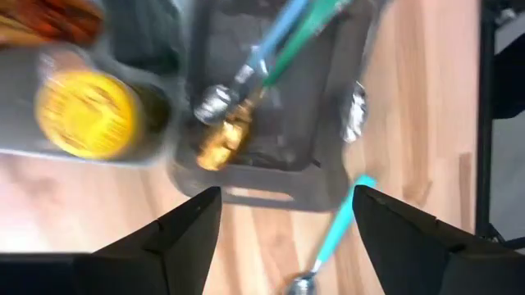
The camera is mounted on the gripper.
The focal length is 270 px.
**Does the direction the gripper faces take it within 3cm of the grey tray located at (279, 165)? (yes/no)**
No.

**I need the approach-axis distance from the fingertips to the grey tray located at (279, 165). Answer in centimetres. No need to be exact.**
16cm.

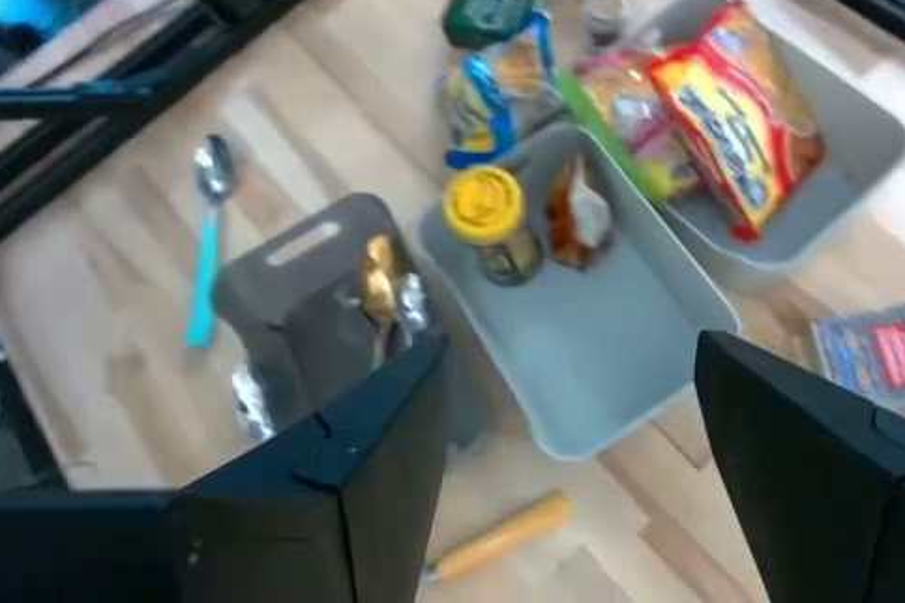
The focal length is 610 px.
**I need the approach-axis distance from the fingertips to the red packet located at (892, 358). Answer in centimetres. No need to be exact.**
23cm.

